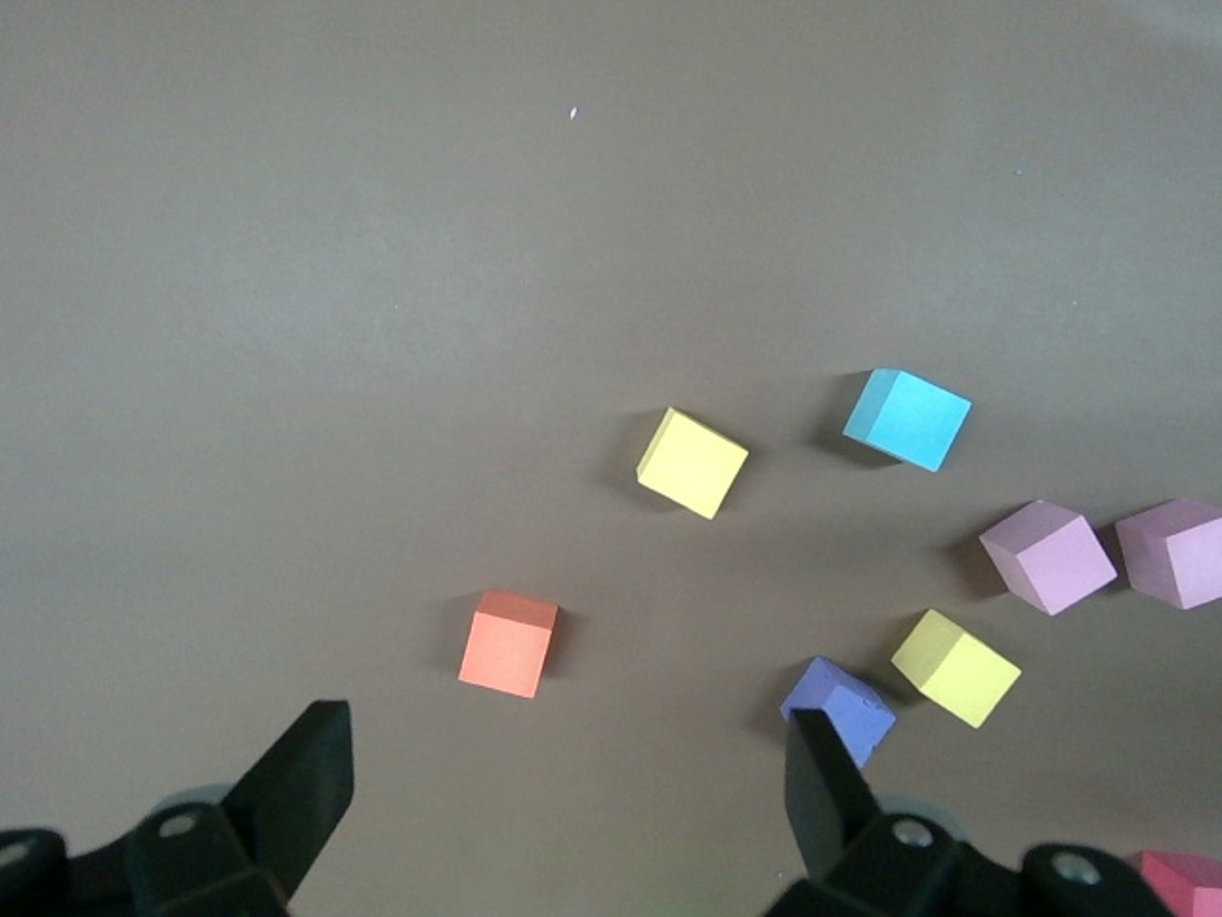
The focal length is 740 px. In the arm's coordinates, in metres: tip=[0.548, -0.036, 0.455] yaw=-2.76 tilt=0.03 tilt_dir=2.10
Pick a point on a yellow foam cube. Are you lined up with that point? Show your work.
Yellow foam cube: pixel (690, 463)
Going straight down, the gripper lands at: (603, 478)
Gap right in the picture ~ 0.066 m
Gap up in the picture ~ 0.018 m
Picture right, in the arm's axes = (cos(yaw), sin(yaw)) = (cos(-2.76), sin(-2.76)) = (-0.928, -0.372)
Picture up, in the arm's axes = (-sin(yaw), cos(yaw)) = (0.372, -0.928)
Move = gap right * picture right + gap up * picture up = 0.066 * (-0.928, -0.372) + 0.018 * (0.372, -0.928) = (-0.055, -0.041) m
Target = tip + move = (0.548, -0.036) + (-0.055, -0.041) = (0.493, -0.077) m
Distance to move = sqrt((-0.055)**2 + (-0.041)**2) = 0.069 m
Lined up (within 0.02 m)? 0.069 >= 0.02, so no
